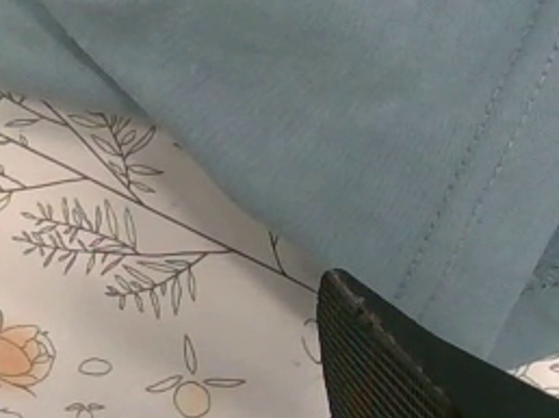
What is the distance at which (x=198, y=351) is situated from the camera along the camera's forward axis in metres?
0.209

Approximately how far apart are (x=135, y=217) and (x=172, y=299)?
0.072 feet

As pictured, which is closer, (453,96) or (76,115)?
(453,96)

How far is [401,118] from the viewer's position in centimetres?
17.1

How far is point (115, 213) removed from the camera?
20.7 cm

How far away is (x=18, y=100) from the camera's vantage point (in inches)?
8.11

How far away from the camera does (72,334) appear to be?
8.29 inches

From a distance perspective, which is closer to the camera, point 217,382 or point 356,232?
point 356,232

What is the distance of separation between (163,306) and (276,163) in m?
0.055

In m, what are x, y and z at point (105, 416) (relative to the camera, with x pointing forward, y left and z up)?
(0.212, 0.044, -0.052)

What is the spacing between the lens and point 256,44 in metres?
0.169

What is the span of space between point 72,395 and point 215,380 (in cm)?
3.7

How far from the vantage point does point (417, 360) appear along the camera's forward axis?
0.105 meters

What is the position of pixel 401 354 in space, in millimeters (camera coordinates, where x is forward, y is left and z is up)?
(107, -14, -17)

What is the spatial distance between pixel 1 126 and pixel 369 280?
0.099 meters

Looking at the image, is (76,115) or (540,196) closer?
(540,196)

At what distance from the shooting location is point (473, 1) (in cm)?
16.8

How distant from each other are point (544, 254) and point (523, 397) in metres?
0.100

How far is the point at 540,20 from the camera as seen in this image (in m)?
0.168

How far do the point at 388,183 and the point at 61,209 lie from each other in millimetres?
83

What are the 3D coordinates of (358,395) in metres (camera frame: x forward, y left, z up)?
(0.124, -0.011, -0.026)
